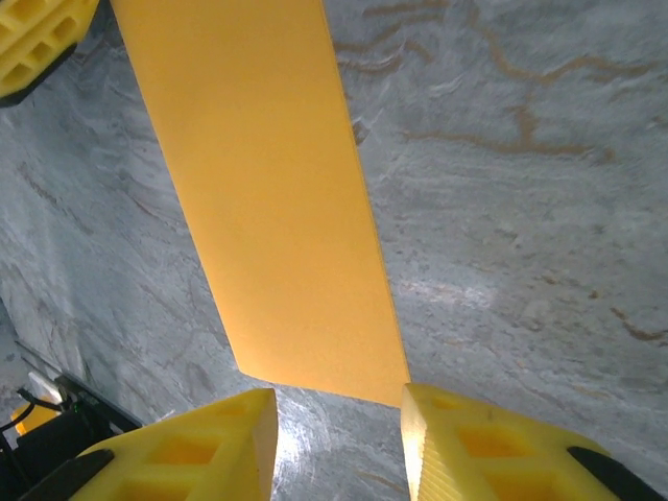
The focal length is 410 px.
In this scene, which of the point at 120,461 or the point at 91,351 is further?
the point at 91,351

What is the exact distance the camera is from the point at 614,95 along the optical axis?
0.08 meters

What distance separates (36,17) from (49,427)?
404mm

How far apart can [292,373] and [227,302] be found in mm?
46

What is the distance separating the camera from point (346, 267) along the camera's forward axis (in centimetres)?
13.7

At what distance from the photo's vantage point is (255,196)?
0.15m

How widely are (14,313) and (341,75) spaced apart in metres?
0.64

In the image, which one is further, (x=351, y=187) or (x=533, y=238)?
(x=351, y=187)

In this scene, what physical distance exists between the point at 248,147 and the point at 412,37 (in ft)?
0.23

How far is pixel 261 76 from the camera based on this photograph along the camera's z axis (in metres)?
0.13

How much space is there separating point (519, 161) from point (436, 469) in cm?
6.7

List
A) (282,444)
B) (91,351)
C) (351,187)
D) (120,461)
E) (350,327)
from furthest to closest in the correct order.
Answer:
(91,351) > (282,444) > (350,327) > (351,187) > (120,461)

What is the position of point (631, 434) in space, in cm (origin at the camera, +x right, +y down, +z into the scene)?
(7.1, 4.4, 9.6)

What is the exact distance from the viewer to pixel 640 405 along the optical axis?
3.67 inches

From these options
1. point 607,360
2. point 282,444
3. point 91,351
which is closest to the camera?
point 607,360

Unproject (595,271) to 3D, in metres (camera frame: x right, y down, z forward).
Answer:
(0.058, 0.005, 0.090)

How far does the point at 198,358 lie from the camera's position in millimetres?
232

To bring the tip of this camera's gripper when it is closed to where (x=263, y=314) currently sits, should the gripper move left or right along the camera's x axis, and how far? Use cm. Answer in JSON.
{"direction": "left", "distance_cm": 3.2}

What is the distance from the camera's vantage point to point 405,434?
90 mm

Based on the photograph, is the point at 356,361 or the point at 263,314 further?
the point at 263,314

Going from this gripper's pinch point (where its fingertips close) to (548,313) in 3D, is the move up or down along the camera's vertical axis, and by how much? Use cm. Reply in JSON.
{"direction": "up", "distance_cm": 2.0}

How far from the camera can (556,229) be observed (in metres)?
0.09

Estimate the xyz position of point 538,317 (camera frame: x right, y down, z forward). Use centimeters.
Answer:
(5.1, 1.7, 10.1)

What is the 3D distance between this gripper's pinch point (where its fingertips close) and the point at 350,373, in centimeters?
6.1

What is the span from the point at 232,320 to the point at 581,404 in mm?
145

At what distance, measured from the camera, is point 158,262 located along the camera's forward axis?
8.83 inches

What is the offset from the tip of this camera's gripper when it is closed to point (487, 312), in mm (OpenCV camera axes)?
(40, -19, 16)
